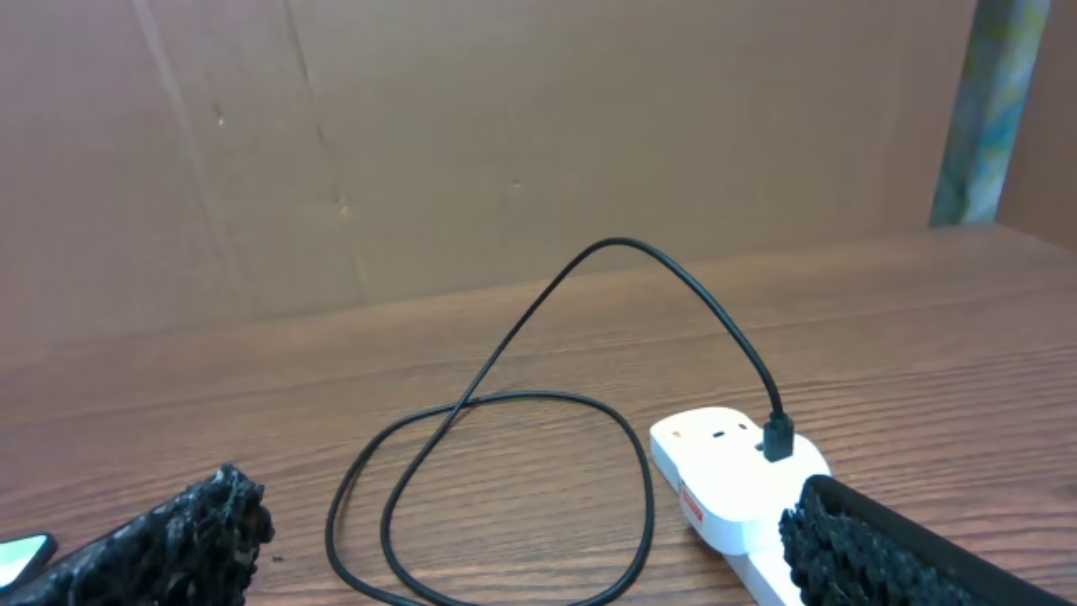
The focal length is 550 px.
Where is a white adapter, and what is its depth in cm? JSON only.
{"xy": [737, 489], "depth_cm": 26.0}
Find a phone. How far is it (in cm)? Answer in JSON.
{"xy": [27, 552], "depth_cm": 34.0}
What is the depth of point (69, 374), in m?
0.575
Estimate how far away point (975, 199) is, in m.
0.626
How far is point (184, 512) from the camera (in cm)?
7.6
